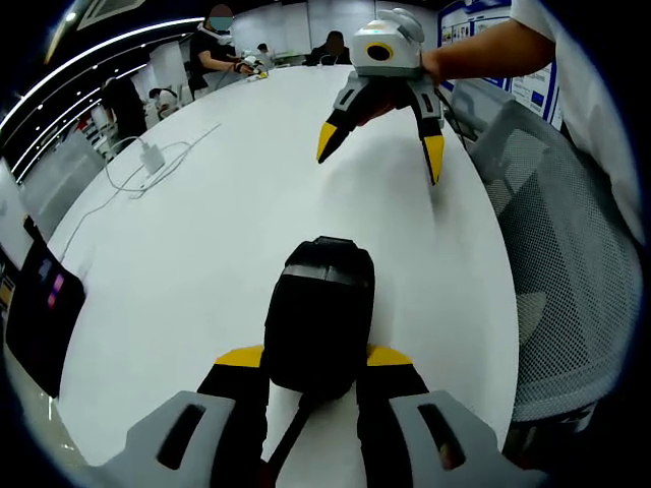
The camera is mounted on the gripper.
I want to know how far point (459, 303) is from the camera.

The distance from the camera to point (459, 303) is 6.4 in.

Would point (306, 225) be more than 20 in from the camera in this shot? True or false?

false

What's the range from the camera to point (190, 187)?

From where the picture was taken, point (190, 187) is about 11.5 in away.

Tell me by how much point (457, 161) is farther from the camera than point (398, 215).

Behind point (398, 215), at a greater camera distance, sits point (457, 161), by 2.8 in.

